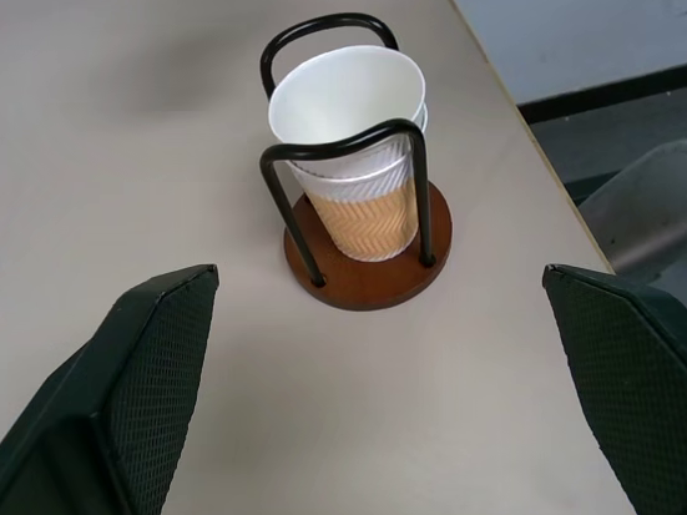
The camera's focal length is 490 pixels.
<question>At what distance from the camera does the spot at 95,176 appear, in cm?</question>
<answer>38.0 centimetres</answer>
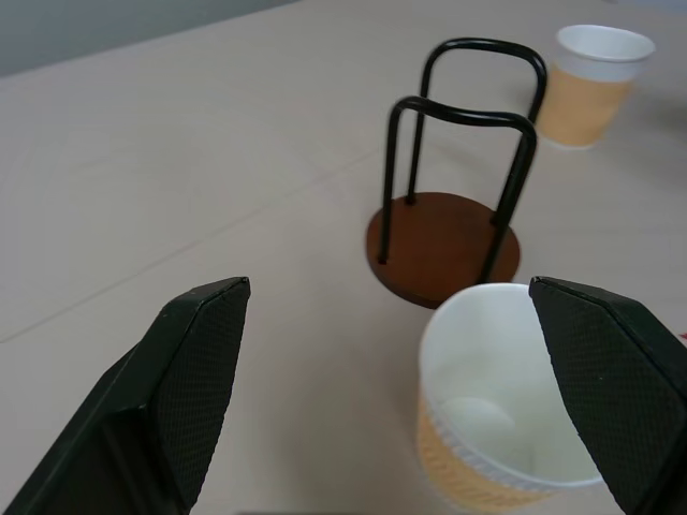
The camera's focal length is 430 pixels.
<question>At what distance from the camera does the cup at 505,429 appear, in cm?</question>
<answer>20.8 centimetres</answer>
